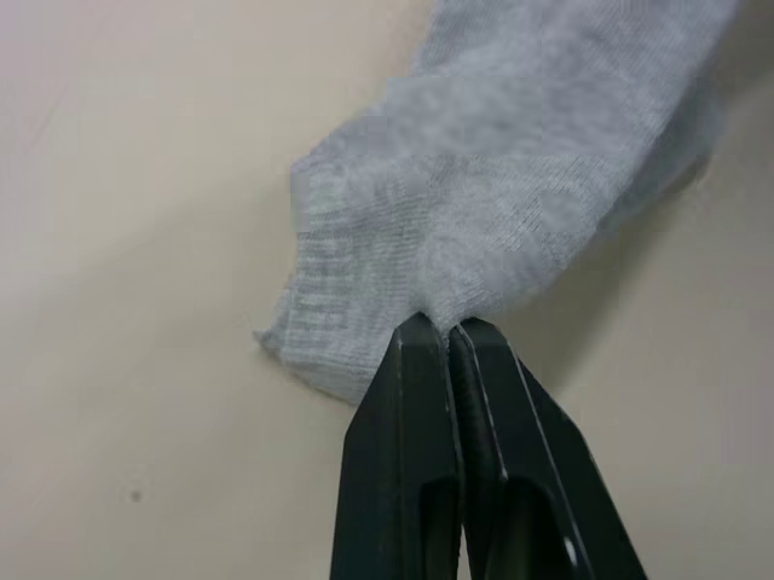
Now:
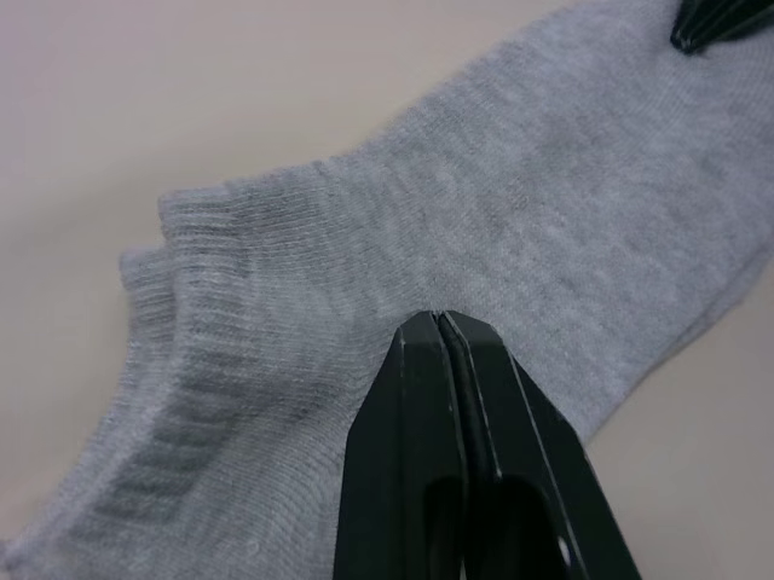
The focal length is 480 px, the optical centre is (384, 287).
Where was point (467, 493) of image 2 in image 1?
on the gripper
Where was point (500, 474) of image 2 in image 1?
on the gripper
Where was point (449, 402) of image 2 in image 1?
on the gripper
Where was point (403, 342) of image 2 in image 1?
on the gripper
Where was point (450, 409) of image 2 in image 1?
on the gripper
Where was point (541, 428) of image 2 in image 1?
on the gripper
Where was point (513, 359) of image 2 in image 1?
on the gripper
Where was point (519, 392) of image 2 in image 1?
on the gripper
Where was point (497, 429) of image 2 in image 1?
on the gripper
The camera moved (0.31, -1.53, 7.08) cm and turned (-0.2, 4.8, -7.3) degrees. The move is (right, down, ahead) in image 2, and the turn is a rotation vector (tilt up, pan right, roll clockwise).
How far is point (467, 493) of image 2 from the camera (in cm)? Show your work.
In image 1: it moves with the camera, so can't triangulate
Depth ~ 6.1 cm
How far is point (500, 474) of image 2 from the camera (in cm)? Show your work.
In image 1: it moves with the camera, so can't triangulate
Depth ~ 5.7 cm
